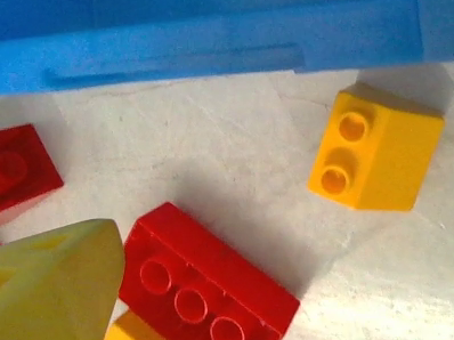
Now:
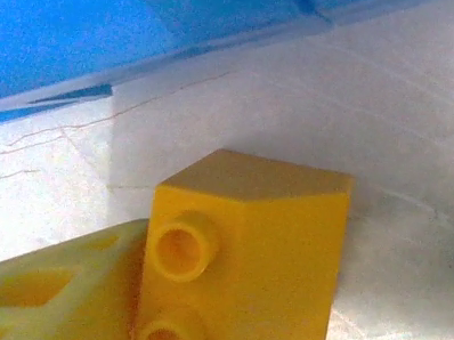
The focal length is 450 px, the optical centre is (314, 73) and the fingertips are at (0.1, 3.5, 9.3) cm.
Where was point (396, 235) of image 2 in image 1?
out of view
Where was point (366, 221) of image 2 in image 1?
[448, 144]
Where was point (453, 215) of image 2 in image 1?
out of view
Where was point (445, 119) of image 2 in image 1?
out of view
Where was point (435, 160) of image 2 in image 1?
out of view
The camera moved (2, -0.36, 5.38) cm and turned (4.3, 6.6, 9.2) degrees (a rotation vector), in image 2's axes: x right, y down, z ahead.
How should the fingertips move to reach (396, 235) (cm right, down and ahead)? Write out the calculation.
Same point in image 1: out of view, so can't triangulate
Depth by eye ~ 9.7 cm
Right of the camera = (x - centre x) * depth / focal length = (396 - 314) * 9.7 / 450 = 1.8 cm
Down from the camera = (y - centre y) * depth / focal length = (235 - 73) * 9.7 / 450 = 3.5 cm
Offset = (right, down, depth) - fingertips = (1.8, 3.5, 9.7) - (0.1, 3.5, 9.3) = (1.7, 0.0, 0.4) cm
Is that point where the fingertips would close? yes
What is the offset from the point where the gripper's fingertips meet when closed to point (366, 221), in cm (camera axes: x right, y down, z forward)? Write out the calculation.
Same point in image 1: (448, 144)
Lens distortion: small
Without the rotation = (448, 144) rotated by (-4.3, -6.6, -9.2) degrees = (407, 158)
Disparity in y = 158 - 221 = -63 px
Pixels from centre = 158 - 73 = 85 px
Depth = (focal length * move down - pixels from centre * move ahead) / disparity = (450 * (-0.36) - 85 * 5.38) / (-63) = (-162 - 457.3) / (-63) = -619.3 / (-63) = 9.8 cm
Right of the camera = (x - centre x) * depth / focal length = (366 - 314) * 9.8 / 450 = 1.1 cm
Down from the camera = (y - centre y) * depth / focal length = (221 - 73) * 9.8 / 450 = 3.2 cm
Offset = (right, down, depth) - fingertips = (1.1, 3.2, 9.8) - (0.1, 3.5, 9.3) = (1.0, -0.3, 0.5) cm
Is that point where the fingertips would close? maybe
